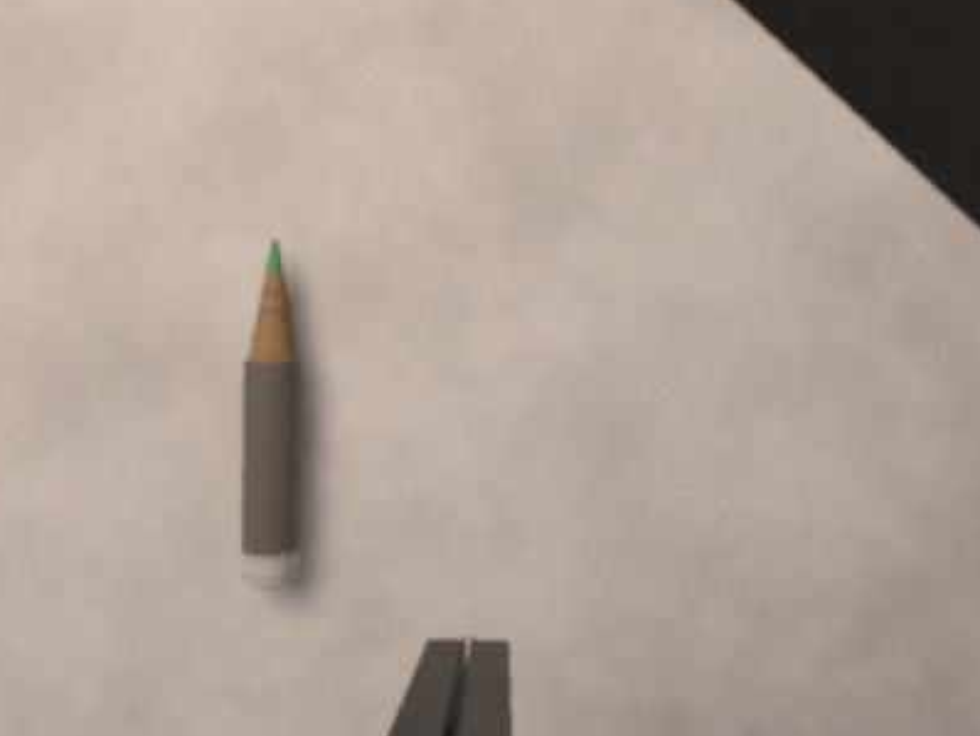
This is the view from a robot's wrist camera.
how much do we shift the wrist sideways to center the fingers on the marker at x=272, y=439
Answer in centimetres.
6.2 cm to the left
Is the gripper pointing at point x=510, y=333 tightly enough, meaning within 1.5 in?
no
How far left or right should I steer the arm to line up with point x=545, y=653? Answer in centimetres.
1.8 cm to the right
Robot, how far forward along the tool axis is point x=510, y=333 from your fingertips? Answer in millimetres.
88 mm
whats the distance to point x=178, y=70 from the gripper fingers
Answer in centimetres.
18.6 cm
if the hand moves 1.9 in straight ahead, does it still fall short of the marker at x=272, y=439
yes
